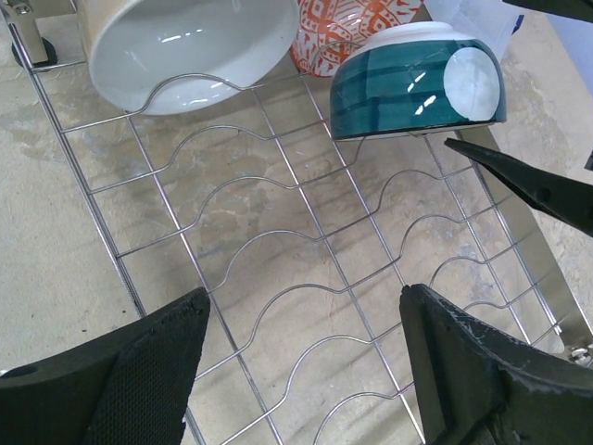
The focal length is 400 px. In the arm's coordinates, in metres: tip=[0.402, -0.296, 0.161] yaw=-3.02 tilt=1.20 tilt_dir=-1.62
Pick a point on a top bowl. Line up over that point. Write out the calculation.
Top bowl: pixel (154, 41)
Where the gripper would land: (235, 325)
Offset right in the image ≈ -0.074 m
Offset up in the image ≈ 0.149 m
Image right, in the arm's axes = (cos(yaw), sin(yaw)) = (cos(-3.02), sin(-3.02)) = (-0.993, -0.121)
Image up, in the arm's axes = (-sin(yaw), cos(yaw)) = (0.121, -0.993)
Move = offset right * image right + offset up * image up = -0.074 * (-0.993, -0.121) + 0.149 * (0.121, -0.993) = (0.092, -0.139) m
Target = tip + move = (0.402, -0.296) + (0.092, -0.139) = (0.494, -0.435) m
Length of the move = sqrt(0.092^2 + (-0.139)^2) = 0.167 m
Lined up to begin with (within 0.02 m)? 0.167 >= 0.02, so no
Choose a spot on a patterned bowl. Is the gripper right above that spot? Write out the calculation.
Patterned bowl: pixel (336, 20)
Where the gripper would land: (235, 325)
Offset right in the image ≈ 0.049 m
Offset up in the image ≈ 0.233 m
Image right, in the arm's axes = (cos(yaw), sin(yaw)) = (cos(-3.02), sin(-3.02)) = (-0.993, -0.121)
Image up, in the arm's axes = (-sin(yaw), cos(yaw)) = (0.121, -0.993)
Move = offset right * image right + offset up * image up = 0.049 * (-0.993, -0.121) + 0.233 * (0.121, -0.993) = (-0.020, -0.237) m
Target = tip + move = (0.402, -0.296) + (-0.020, -0.237) = (0.382, -0.533) m
Length of the move = sqrt((-0.020)^2 + (-0.237)^2) = 0.238 m
Lined up (within 0.02 m)? 0.238 >= 0.02, so no
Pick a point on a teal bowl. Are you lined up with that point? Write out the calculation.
Teal bowl: pixel (418, 83)
Where the gripper would land: (235, 325)
Offset right in the image ≈ 0.060 m
Offset up in the image ≈ 0.117 m
Image right, in the arm's axes = (cos(yaw), sin(yaw)) = (cos(-3.02), sin(-3.02)) = (-0.993, -0.121)
Image up, in the arm's axes = (-sin(yaw), cos(yaw)) = (0.121, -0.993)
Move = offset right * image right + offset up * image up = 0.060 * (-0.993, -0.121) + 0.117 * (0.121, -0.993) = (-0.045, -0.123) m
Target = tip + move = (0.402, -0.296) + (-0.045, -0.123) = (0.357, -0.419) m
Length of the move = sqrt((-0.045)^2 + (-0.123)^2) = 0.131 m
Lined up (within 0.02 m)? 0.131 >= 0.02, so no
